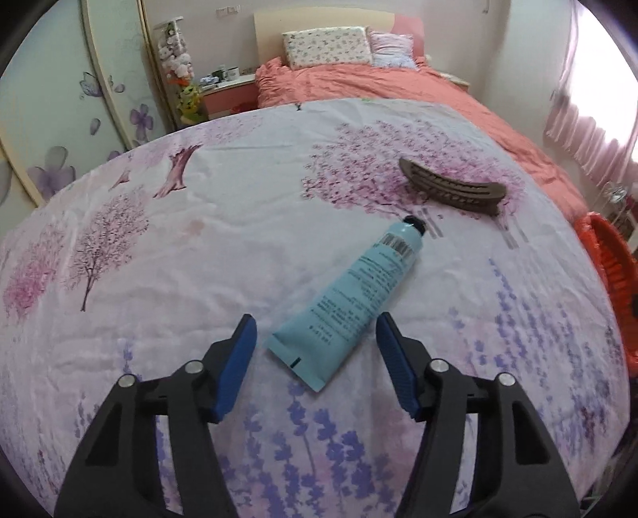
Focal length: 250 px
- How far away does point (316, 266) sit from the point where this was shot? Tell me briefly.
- Somewhere near 154 mm.
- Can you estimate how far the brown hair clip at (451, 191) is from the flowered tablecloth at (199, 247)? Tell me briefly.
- Estimated: 206 mm.
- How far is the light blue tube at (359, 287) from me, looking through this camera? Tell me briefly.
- Depth: 126 mm.
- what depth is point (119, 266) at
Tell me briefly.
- 158 mm or so.
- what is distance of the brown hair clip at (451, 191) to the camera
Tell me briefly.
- It's 180 mm away.
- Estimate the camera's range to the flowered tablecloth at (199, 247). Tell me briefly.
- Estimated at 165 mm.
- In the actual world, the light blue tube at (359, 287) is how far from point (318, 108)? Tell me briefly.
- Roughly 290 mm.
